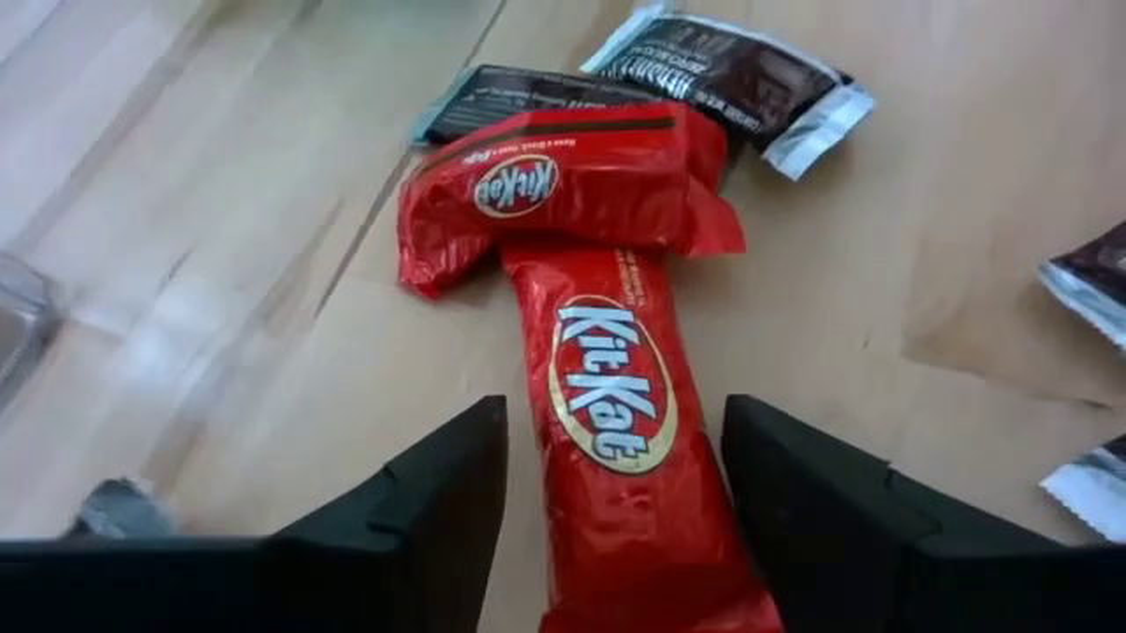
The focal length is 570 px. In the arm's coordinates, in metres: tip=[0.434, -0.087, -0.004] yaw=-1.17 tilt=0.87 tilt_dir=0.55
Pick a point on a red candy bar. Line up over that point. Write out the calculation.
Red candy bar: at (620, 422)
Where the gripper would land: (620, 420)
Gap right in the image ≈ 0.001 m
Gap up in the image ≈ -0.005 m
Image right, in the arm's axes = (cos(yaw), sin(yaw)) = (cos(-1.17), sin(-1.17)) = (0.390, -0.921)
Image up, in the arm's axes = (-sin(yaw), cos(yaw)) = (0.921, 0.390)
Move = gap right × image right + gap up × image up = 0.001 × (0.390, -0.921) + (-0.005) × (0.921, 0.390) = (-0.004, -0.003) m
Target = tip + move = (0.434, -0.087) + (-0.004, -0.003) = (0.430, -0.090) m
Length of the move = √((-0.004)² + (-0.003)²) = 0.005 m
Lined up already (within 0.02 m)? 0.005 < 0.02, so yes
